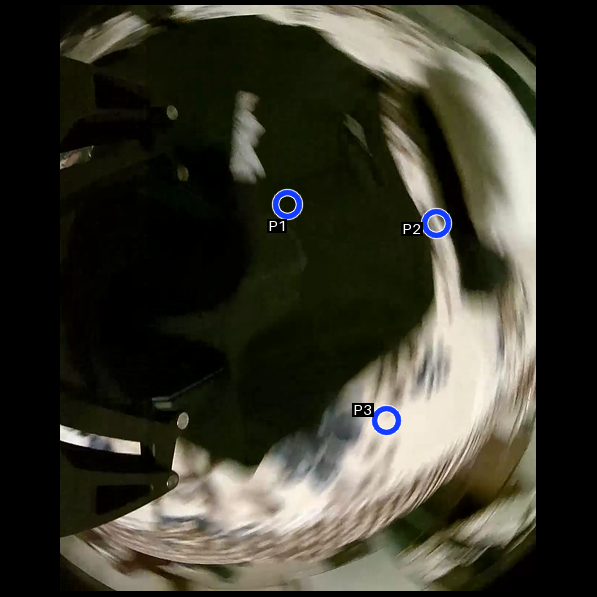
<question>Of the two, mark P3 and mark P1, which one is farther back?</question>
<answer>Mark P3.</answer>
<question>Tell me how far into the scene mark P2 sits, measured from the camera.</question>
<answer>8.6 inches.</answer>
